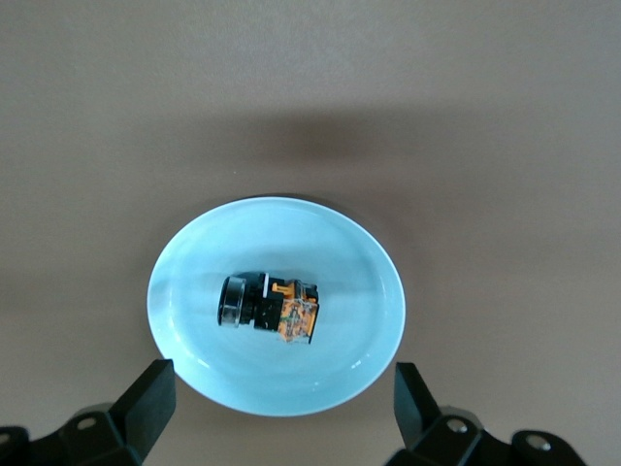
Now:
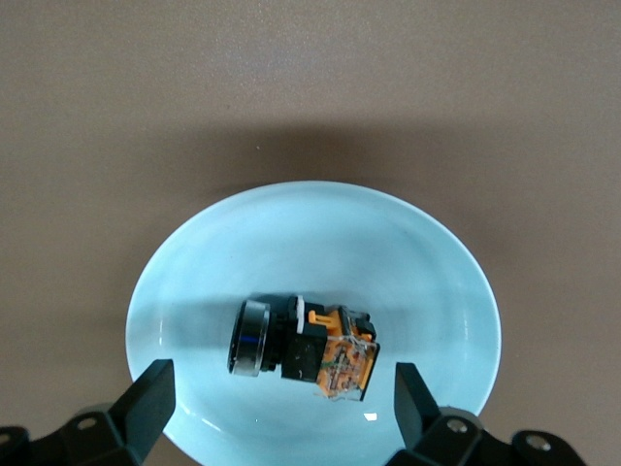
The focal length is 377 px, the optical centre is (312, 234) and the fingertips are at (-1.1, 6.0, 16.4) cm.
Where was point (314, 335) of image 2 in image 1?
[275, 298]
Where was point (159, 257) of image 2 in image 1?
[169, 248]
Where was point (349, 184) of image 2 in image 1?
[305, 201]
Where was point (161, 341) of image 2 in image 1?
[171, 304]
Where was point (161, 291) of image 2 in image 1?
[170, 271]
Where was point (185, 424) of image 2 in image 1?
[187, 363]
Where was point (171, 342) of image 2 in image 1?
[177, 304]
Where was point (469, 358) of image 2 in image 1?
[387, 315]
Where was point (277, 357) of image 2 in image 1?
[250, 314]
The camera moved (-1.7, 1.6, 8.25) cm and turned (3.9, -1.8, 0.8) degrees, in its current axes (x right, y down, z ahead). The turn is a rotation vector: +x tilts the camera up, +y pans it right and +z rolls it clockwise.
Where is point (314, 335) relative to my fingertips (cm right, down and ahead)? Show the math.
Same point in image 1: (275, 298)
Lens distortion: small
With the camera's turn undone = (275, 298) rotated by (-3.9, 1.8, -0.8) degrees = (288, 325)
Disparity in x = 288 - 314 = -26 px
Pixels from centre = 288 - 312 = -24 px
Depth = (focal length * move right - pixels from centre * move ahead) / disparity = (377 * (-1.7) - (-24) * 8.25) / (-26) = (-640.9 - (-198)) / (-26) = -442.9 / (-26) = 17.0 cm
Right of the camera = (x - centre x) * depth / focal length = (314 - 312) * 17.0 / 377 = 0.1 cm
Down from the camera = (y - centre y) * depth / focal length = (335 - 234) * 17.0 / 377 = 4.6 cm
Offset = (right, down, depth) - fingertips = (0.1, 4.6, 17.0) - (-1.1, 6.0, 16.4) = (1.2, -1.4, 0.6) cm
Would closing now pinch that exact spot? maybe
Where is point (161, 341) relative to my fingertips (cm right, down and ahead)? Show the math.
Same point in image 1: (171, 304)
Lens distortion: small
With the camera's turn undone = (171, 304) rotated by (-3.9, 1.8, -0.8) degrees = (183, 332)
Disparity in x = 183 - 161 = 22 px
Pixels from centre = 183 - 312 = -129 px
Depth = (focal length * move right - pixels from centre * move ahead) / disparity = (377 * (-1.7) - (-129) * 8.25) / 22 = (-640.9 - (-1064.25)) / 22 = 423.35 / 22 = 19.2 cm
Right of the camera = (x - centre x) * depth / focal length = (161 - 312) * 19.2 / 377 = -7.7 cm
Down from the camera = (y - centre y) * depth / focal length = (341 - 234) * 19.2 / 377 = 5.4 cm
Offset = (right, down, depth) - fingertips = (-7.7, 5.4, 19.2) - (-1.1, 6.0, 16.4) = (-6.6, -0.6, 2.8) cm
Would closing now pinch that exact spot? no
